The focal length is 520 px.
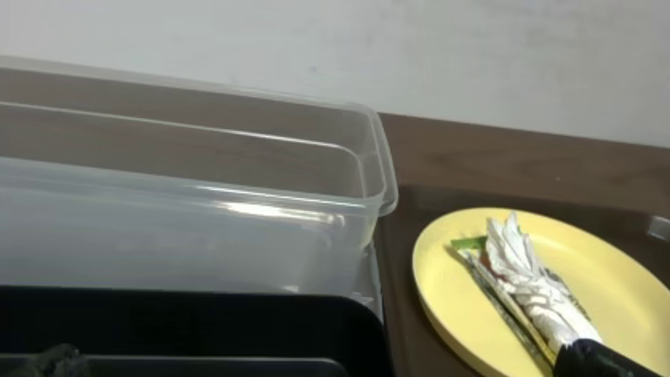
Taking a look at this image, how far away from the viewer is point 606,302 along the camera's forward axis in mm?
373

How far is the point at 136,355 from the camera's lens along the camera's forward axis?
279 millimetres

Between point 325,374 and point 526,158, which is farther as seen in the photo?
point 526,158

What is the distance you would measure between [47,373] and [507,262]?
31.0cm

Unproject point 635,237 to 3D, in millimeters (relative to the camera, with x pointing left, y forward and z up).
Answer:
(-264, 461, -43)

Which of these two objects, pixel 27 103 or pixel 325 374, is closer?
pixel 325 374

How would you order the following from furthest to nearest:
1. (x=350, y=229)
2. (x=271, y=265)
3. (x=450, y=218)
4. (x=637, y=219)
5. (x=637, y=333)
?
(x=637, y=219), (x=450, y=218), (x=637, y=333), (x=271, y=265), (x=350, y=229)

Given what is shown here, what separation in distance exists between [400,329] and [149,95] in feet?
0.76

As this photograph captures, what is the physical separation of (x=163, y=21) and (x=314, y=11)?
16.0 cm

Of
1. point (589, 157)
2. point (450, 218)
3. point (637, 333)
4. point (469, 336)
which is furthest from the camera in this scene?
point (589, 157)

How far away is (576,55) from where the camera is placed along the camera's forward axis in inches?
23.35

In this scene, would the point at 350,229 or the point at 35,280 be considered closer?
the point at 350,229

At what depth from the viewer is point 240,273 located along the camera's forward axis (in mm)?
300

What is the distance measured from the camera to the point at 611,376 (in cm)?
7.8

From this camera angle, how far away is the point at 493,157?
1.824 feet

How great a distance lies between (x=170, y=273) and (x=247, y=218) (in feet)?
0.22

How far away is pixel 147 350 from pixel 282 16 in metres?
0.39

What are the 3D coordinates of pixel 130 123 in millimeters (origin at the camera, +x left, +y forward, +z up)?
(148, 370, 47)

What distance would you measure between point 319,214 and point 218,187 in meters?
0.05

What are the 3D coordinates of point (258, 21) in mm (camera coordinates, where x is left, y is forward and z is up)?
(82, 552, 179)

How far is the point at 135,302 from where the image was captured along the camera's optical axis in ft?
0.88

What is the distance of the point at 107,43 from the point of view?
0.56m

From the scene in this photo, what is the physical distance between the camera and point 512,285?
0.34 meters
